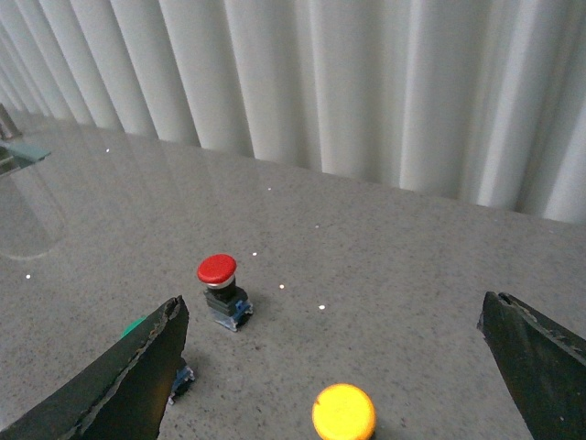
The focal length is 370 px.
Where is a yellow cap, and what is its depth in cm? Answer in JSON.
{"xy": [344, 416], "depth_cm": 22.2}
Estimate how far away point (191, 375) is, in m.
0.336
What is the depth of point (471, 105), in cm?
47.8
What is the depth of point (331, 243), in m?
0.479
